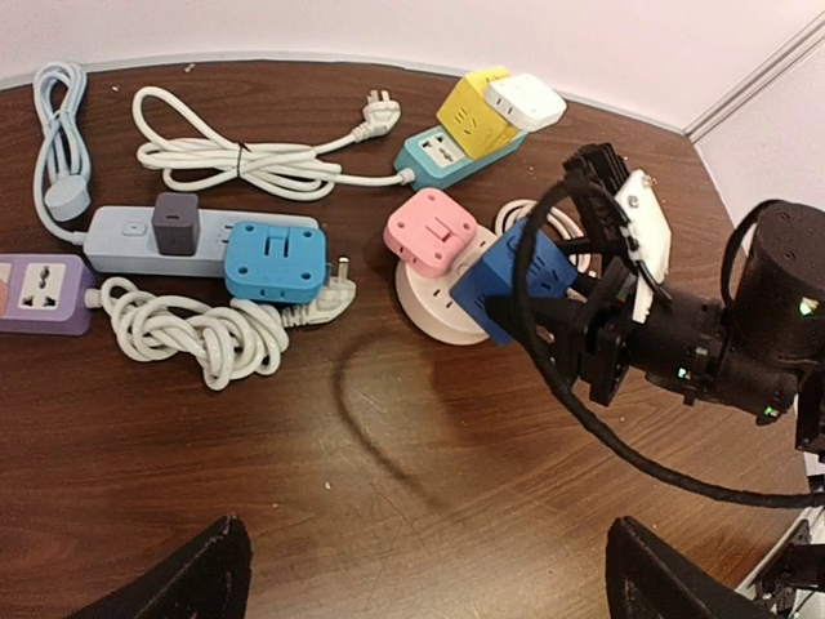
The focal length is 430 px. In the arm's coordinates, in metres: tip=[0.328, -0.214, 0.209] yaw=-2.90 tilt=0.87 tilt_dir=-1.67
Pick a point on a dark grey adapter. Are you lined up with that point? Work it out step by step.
Dark grey adapter: at (174, 219)
Going straight down, the gripper lands at: (316, 504)
Error right in the picture ≈ -0.114 m
Error up in the picture ≈ 0.160 m
Picture right, in the arm's axes = (cos(yaw), sin(yaw)) = (cos(-2.90), sin(-2.90)) = (-0.971, -0.239)
Picture up, in the arm's axes = (-sin(yaw), cos(yaw)) = (0.239, -0.971)
Move = error right × picture right + error up × picture up = -0.114 × (-0.971, -0.239) + 0.160 × (0.239, -0.971) = (0.149, -0.128) m
Target = tip + move = (0.328, -0.214) + (0.149, -0.128) = (0.477, -0.342) m
Length of the move = √(0.149² + (-0.128)²) = 0.196 m
Lined up (within 0.02 m)? 0.196 ≥ 0.02, so no
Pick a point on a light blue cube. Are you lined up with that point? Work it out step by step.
Light blue cube: at (270, 258)
Going straight down, the gripper lands at: (316, 504)
Error right in the picture ≈ -0.049 m
Error up in the picture ≈ 0.149 m
Picture right, in the arm's axes = (cos(yaw), sin(yaw)) = (cos(-2.90), sin(-2.90)) = (-0.971, -0.239)
Picture up, in the arm's axes = (-sin(yaw), cos(yaw)) = (0.239, -0.971)
Move = error right × picture right + error up × picture up = -0.049 × (-0.971, -0.239) + 0.149 × (0.239, -0.971) = (0.083, -0.133) m
Target = tip + move = (0.328, -0.214) + (0.083, -0.133) = (0.411, -0.347) m
Length of the move = √(0.083² + (-0.133)²) = 0.157 m
Lined up (within 0.02 m)? 0.157 ≥ 0.02, so no
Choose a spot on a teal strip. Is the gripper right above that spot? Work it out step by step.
Teal strip: at (432, 157)
Going straight down, the gripper lands at: (316, 504)
Error right in the picture ≈ 0.070 m
Error up in the picture ≈ 0.285 m
Picture right, in the arm's axes = (cos(yaw), sin(yaw)) = (cos(-2.90), sin(-2.90)) = (-0.971, -0.239)
Picture up, in the arm's axes = (-sin(yaw), cos(yaw)) = (0.239, -0.971)
Move = error right × picture right + error up × picture up = 0.070 × (-0.971, -0.239) + 0.285 × (0.239, -0.971) = (0.000, -0.293) m
Target = tip + move = (0.328, -0.214) + (0.000, -0.293) = (0.328, -0.507) m
Length of the move = √(0.000² + (-0.293)²) = 0.293 m
Lined up (within 0.02 m)? 0.293 ≥ 0.02, so no
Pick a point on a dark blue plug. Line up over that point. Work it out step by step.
Dark blue plug: at (494, 280)
Going straight down, the gripper lands at: (316, 504)
Error right in the picture ≈ 0.093 m
Error up in the picture ≈ 0.143 m
Picture right, in the arm's axes = (cos(yaw), sin(yaw)) = (cos(-2.90), sin(-2.90)) = (-0.971, -0.239)
Picture up, in the arm's axes = (-sin(yaw), cos(yaw)) = (0.239, -0.971)
Move = error right × picture right + error up × picture up = 0.093 × (-0.971, -0.239) + 0.143 × (0.239, -0.971) = (-0.056, -0.161) m
Target = tip + move = (0.328, -0.214) + (-0.056, -0.161) = (0.272, -0.375) m
Length of the move = √((-0.056)² + (-0.161)²) = 0.170 m
Lined up already (within 0.02 m)? 0.170 ≥ 0.02, so no
